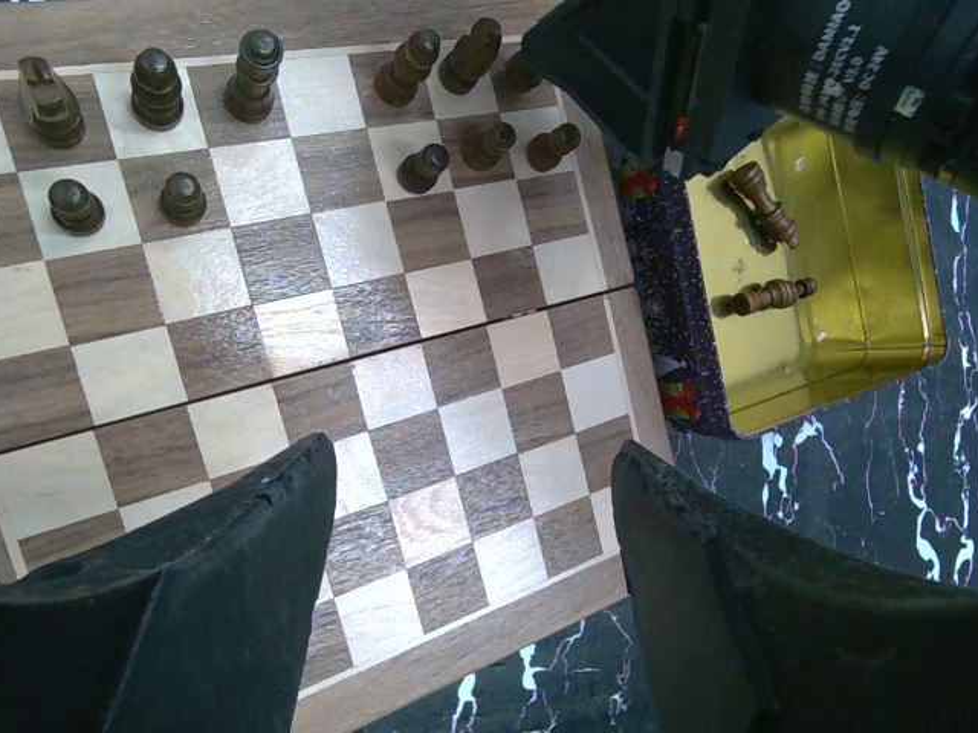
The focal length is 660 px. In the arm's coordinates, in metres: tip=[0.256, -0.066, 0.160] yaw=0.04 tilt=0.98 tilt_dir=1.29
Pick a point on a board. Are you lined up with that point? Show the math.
Board: pixel (306, 327)
Going straight down, the gripper lands at: (343, 425)
Error right in the picture ~ -0.015 m
Error up in the picture ~ 0.038 m
Picture right, in the arm's axes = (cos(yaw), sin(yaw)) = (cos(0.04), sin(0.04)) = (0.999, 0.040)
Picture up, in the arm's axes = (-sin(yaw), cos(yaw)) = (-0.040, 0.999)
Move = error right * picture right + error up * picture up = -0.015 * (0.999, 0.040) + 0.038 * (-0.040, 0.999) = (-0.017, 0.037) m
Goal = tip + move = (0.256, -0.066) + (-0.017, 0.037) = (0.239, -0.029) m
Length of the move = sqrt((-0.017)**2 + 0.037**2) = 0.041 m
Lined up (within 0.02 m)? 0.041 >= 0.02, so no
